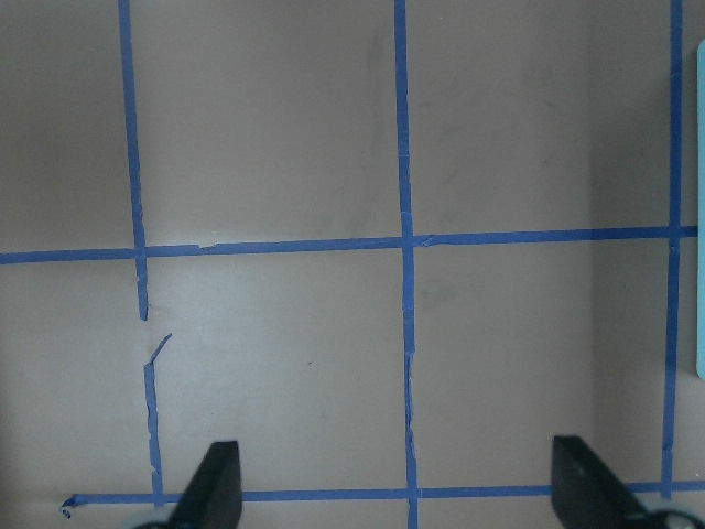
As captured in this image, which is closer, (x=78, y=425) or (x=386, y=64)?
(x=386, y=64)

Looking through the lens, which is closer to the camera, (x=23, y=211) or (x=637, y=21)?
(x=637, y=21)

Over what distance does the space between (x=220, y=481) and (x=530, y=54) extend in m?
0.44

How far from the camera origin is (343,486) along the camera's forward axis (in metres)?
0.49

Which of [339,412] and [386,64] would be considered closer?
[386,64]

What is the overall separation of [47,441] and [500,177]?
19.65 inches

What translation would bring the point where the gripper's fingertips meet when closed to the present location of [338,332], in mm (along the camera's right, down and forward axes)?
(-30, 6, 315)

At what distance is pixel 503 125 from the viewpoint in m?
0.45

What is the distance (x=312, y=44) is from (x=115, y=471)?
444 millimetres

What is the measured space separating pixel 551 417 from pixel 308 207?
299mm

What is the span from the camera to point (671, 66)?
1.449 ft

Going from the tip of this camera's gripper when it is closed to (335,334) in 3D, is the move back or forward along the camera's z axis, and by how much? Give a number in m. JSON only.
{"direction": "forward", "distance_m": 0.316}

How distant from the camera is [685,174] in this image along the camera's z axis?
45.1 centimetres

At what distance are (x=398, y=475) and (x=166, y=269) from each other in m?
0.29

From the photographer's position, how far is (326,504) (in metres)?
0.49

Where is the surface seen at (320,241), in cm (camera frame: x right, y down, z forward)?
(-3.6, -1.8, 46.7)

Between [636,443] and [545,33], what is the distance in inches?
15.14

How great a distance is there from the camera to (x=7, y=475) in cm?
49.9

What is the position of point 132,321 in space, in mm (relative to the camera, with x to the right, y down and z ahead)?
(-213, 57, 479)

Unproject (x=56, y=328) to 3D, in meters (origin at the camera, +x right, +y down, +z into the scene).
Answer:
(-0.287, 0.065, 0.482)

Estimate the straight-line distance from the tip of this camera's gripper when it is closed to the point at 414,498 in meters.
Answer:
0.37

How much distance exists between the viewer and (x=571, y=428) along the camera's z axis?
0.48 metres

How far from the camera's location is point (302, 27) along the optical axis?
1.467 ft

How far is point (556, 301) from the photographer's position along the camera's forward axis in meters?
0.47

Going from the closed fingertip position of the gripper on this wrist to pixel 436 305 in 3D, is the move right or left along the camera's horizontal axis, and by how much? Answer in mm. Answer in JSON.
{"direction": "right", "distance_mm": 61}
